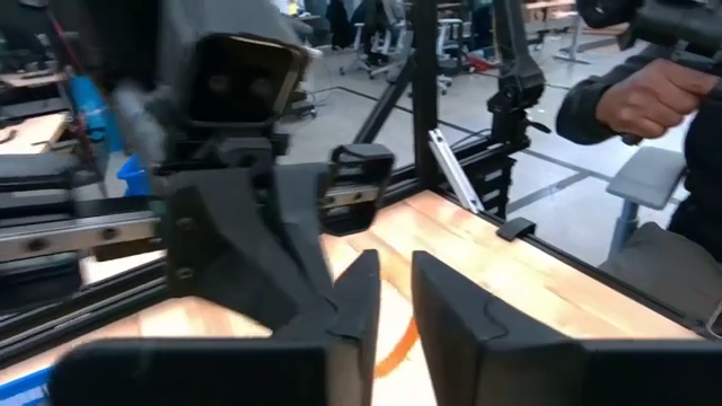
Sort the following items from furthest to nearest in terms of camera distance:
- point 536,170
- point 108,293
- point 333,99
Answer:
point 333,99, point 536,170, point 108,293

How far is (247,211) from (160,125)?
6.1cm

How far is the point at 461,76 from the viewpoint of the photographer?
15.953 ft

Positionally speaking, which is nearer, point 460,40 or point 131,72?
point 131,72

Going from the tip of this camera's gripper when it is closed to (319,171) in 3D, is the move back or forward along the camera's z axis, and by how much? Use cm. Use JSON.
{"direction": "forward", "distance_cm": 5.7}

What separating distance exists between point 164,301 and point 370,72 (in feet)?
16.489

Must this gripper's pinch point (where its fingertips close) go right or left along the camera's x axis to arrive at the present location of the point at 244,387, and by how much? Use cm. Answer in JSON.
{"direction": "left", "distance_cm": 2.2}

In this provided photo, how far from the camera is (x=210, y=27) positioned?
0.418 ft

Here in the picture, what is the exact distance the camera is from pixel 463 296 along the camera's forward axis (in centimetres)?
7.5

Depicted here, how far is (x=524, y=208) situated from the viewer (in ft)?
6.851

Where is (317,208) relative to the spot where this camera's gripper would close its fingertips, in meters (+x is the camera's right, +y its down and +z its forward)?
(-0.031, -0.018, 0.054)

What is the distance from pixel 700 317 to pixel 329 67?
4.917 meters

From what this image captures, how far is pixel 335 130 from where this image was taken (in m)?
3.325

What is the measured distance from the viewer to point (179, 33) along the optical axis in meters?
0.130

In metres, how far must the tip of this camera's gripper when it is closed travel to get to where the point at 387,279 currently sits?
0.363

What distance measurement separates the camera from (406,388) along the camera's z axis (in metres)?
0.335

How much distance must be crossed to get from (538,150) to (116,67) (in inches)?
116.00

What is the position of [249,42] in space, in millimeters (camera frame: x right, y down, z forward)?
(-43, -62, 136)

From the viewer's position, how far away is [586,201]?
2084 millimetres

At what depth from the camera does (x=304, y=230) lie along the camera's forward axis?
143 mm

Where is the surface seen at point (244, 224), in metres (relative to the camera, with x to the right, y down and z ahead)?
(-0.043, 0.007, 0.132)

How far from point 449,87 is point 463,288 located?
182.09 inches

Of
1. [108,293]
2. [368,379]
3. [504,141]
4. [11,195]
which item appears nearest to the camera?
[368,379]

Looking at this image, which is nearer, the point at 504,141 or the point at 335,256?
the point at 335,256

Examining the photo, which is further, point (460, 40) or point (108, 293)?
point (460, 40)

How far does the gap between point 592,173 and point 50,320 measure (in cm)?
270.4

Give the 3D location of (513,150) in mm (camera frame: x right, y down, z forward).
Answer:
(309, -115, 750)
